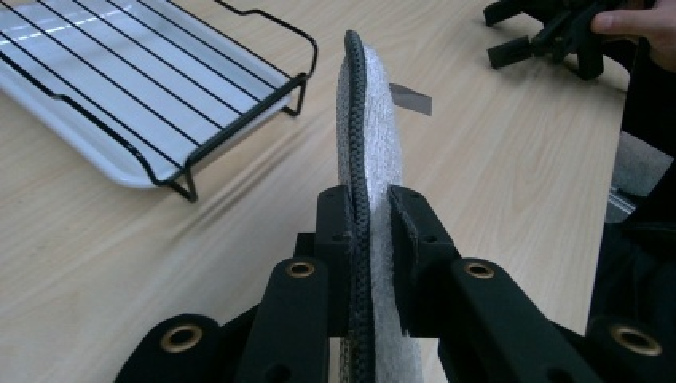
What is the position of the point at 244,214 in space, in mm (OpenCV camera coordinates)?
(-58, 15, 219)

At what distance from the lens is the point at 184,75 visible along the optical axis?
0.259 metres

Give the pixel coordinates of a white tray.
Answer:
(75, 102)

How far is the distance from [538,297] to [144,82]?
0.317 meters

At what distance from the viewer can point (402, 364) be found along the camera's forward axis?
8.5 cm

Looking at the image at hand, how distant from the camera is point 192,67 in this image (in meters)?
0.266

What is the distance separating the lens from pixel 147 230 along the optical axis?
19.9cm

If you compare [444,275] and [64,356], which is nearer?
[444,275]

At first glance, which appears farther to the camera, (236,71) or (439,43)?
(439,43)

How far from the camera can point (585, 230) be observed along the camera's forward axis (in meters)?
0.281

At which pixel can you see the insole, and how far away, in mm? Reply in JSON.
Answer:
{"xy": [367, 136], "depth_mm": 116}

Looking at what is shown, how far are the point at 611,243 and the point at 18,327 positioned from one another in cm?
52.1

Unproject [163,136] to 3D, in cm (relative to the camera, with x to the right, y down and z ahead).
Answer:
(-11.5, -3.6, 22.9)

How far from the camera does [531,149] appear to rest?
0.324 meters

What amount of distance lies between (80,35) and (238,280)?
0.224 meters

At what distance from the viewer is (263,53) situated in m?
0.313

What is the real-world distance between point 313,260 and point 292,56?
0.285 m

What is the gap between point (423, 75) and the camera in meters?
0.351

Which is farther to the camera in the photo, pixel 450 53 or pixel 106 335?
pixel 450 53
